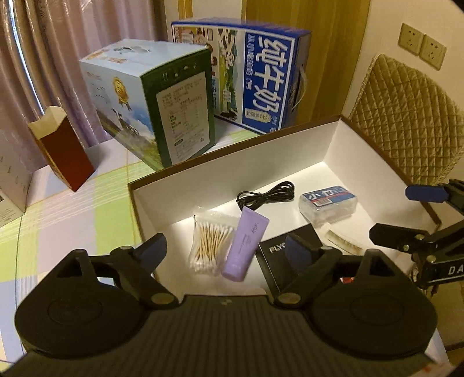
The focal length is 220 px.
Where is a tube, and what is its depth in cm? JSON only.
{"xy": [252, 227], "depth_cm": 30.5}
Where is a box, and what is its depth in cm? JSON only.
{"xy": [150, 90], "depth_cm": 24.6}
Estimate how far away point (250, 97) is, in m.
0.403
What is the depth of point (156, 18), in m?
0.859
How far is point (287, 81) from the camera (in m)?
0.333
